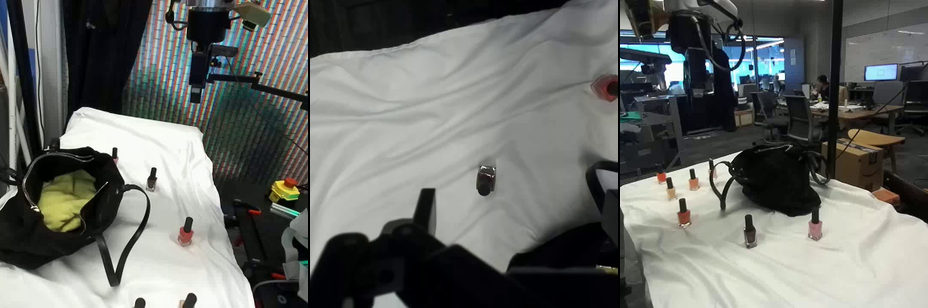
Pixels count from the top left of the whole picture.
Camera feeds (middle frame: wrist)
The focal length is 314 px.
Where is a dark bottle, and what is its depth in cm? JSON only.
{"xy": [486, 177], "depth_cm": 48.5}
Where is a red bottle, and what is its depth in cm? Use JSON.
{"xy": [604, 88], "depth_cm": 41.8}
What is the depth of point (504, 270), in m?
0.529
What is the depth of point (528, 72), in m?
0.453
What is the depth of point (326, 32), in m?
1.367
